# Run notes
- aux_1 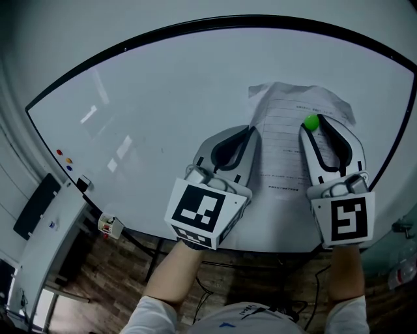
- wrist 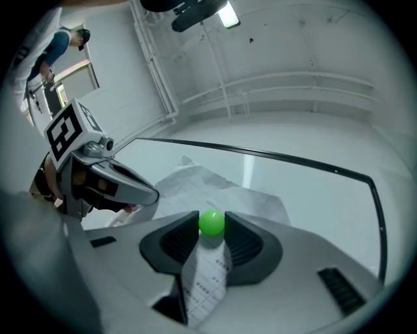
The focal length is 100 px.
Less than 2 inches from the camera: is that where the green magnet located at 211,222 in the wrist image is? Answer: No
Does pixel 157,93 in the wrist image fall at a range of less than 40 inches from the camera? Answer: No
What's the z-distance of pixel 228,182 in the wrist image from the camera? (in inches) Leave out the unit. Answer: 5.9
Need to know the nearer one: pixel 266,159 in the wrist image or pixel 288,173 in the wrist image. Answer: pixel 288,173 in the wrist image
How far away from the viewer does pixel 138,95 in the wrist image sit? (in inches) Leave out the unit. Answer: 55.6
